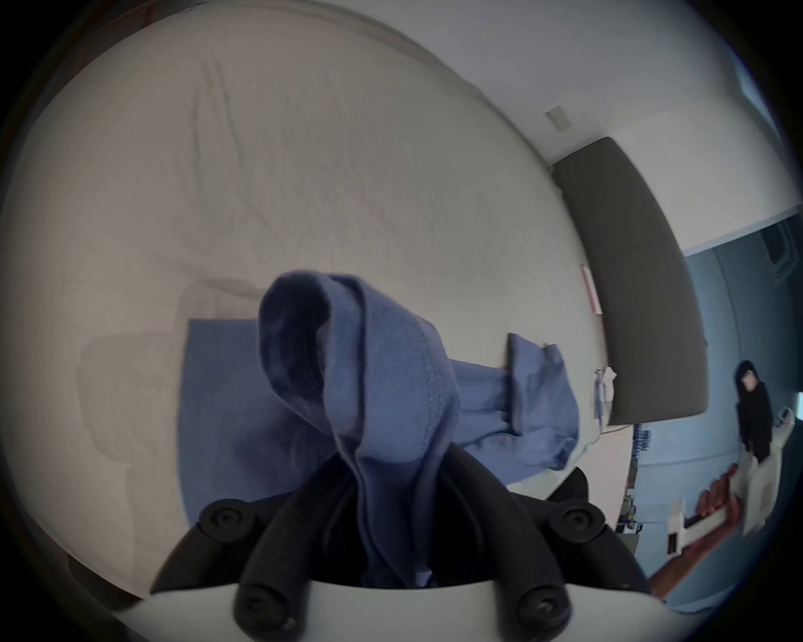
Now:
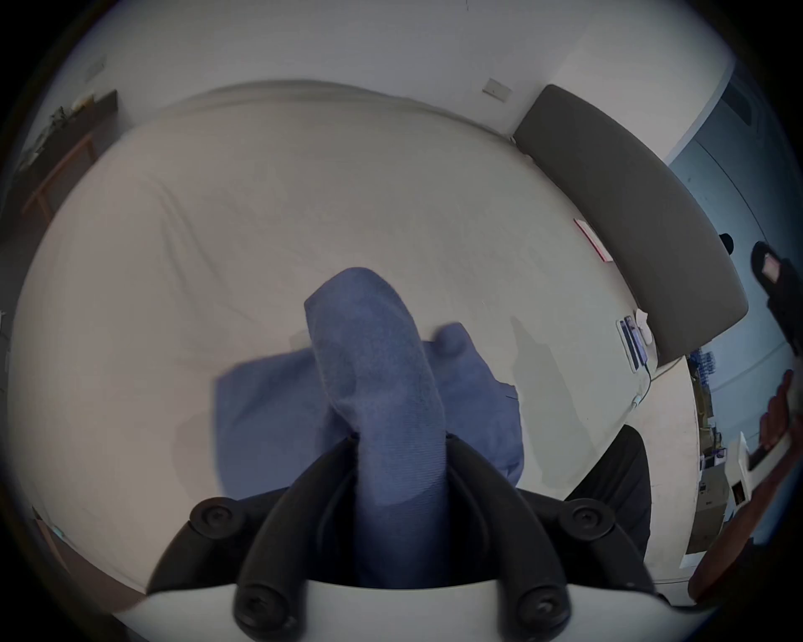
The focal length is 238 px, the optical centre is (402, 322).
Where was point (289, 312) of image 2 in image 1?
[317, 237]
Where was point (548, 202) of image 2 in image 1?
[565, 239]
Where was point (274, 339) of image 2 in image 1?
[290, 264]
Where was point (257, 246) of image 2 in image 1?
[299, 149]
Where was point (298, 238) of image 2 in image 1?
[350, 161]
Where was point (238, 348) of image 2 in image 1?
[237, 259]
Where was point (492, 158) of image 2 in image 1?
[532, 177]
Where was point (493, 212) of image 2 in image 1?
[526, 227]
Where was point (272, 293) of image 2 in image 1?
[303, 207]
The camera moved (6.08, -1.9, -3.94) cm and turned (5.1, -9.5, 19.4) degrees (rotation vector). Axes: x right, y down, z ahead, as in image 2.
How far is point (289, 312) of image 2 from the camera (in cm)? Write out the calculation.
Same point in image 1: (317, 237)
Lens distortion: too large to triangulate
Depth by eye ~ 21.7 cm
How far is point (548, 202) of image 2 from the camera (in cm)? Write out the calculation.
Same point in image 1: (565, 239)
Lens distortion: too large to triangulate
Depth by eye ~ 67.2 cm
